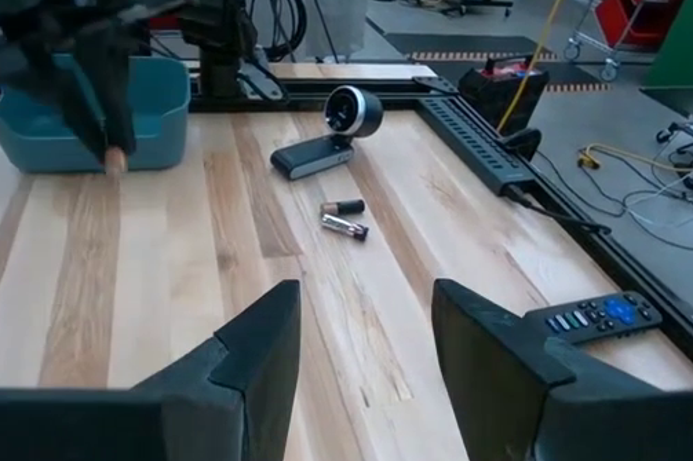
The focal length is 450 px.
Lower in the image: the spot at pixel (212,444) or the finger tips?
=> The spot at pixel (212,444)
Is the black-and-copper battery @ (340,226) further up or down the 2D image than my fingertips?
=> Up
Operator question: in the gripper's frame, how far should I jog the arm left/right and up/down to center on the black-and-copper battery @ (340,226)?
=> Right: 0.009 m / down: 0.112 m
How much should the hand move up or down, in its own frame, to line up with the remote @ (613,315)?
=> Down: 0.166 m
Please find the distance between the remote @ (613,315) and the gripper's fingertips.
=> Approximately 0.398 m
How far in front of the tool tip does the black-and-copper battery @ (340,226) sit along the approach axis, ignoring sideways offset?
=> Approximately 0.344 m
